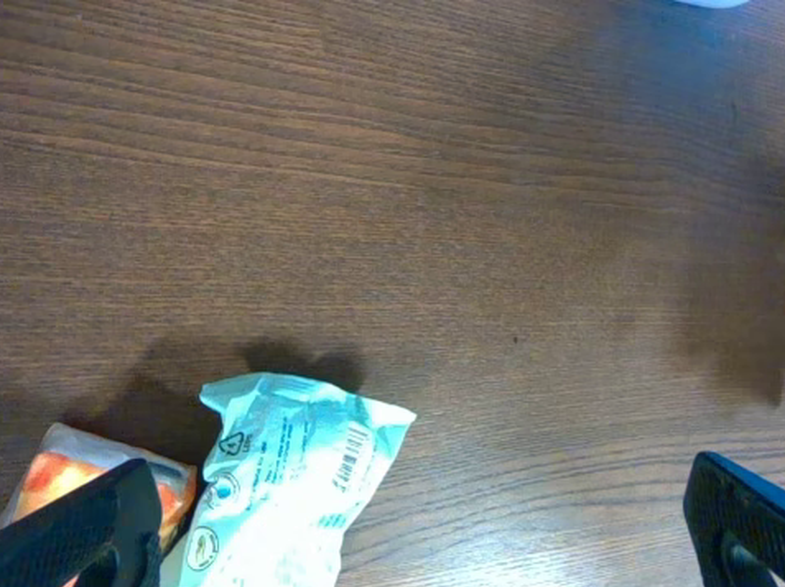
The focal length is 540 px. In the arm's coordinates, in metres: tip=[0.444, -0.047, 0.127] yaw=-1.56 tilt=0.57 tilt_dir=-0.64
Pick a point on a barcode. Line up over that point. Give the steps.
Barcode: pixel (356, 436)
Going straight down, the gripper lands at: (312, 381)
Error right in the image ≈ 0.014 m
Error up in the image ≈ -0.019 m
Image right, in the arm's axes = (cos(yaw), sin(yaw)) = (cos(-1.56), sin(-1.56)) = (0.011, -1.000)
Image up, in the arm's axes = (-sin(yaw), cos(yaw)) = (1.000, 0.011)
Move = error right * image right + error up * image up = 0.014 * (0.011, -1.000) + (-0.019) * (1.000, 0.011) = (-0.019, -0.014) m
Target = tip + move = (0.444, -0.047) + (-0.019, -0.014) = (0.425, -0.061) m
Distance to move = sqrt((-0.019)^2 + (-0.014)^2) = 0.024 m
Lined up to begin with (within 0.02 m)? 0.024 >= 0.02, so no
